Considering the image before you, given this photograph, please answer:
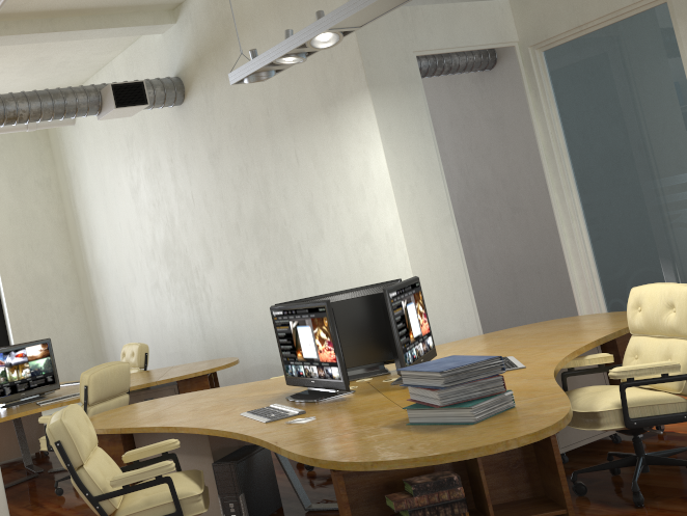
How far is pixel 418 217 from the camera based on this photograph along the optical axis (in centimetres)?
770

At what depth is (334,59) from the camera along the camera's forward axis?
7.82 m

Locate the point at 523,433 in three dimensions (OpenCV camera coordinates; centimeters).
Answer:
(64, 65, 367)

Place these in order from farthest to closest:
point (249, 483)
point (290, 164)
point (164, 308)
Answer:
point (164, 308), point (290, 164), point (249, 483)

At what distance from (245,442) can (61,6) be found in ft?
15.8

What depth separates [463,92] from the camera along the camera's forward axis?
13186 millimetres

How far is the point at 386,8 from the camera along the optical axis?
5651 millimetres

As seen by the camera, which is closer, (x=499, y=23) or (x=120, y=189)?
(x=499, y=23)

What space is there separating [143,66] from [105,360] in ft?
14.8

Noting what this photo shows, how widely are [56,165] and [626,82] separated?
8003mm

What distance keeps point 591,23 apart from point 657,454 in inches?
159

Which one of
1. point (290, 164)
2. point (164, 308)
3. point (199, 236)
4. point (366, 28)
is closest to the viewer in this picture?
point (366, 28)

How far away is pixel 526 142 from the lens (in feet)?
41.2

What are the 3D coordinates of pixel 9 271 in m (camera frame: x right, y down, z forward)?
(-4.65, 0.21, 12.40)

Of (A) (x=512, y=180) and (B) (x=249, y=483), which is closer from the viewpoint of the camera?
(B) (x=249, y=483)

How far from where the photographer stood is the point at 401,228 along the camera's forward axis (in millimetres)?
7582

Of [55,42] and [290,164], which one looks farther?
[55,42]

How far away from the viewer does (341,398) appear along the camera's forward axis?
5.28 metres

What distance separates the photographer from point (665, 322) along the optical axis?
5293mm

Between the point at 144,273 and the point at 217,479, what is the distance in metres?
5.91

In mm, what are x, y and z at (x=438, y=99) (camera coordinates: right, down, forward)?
(1284, -2238, 13554)

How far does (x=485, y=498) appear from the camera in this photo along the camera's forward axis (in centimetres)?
389

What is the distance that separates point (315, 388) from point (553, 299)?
764cm
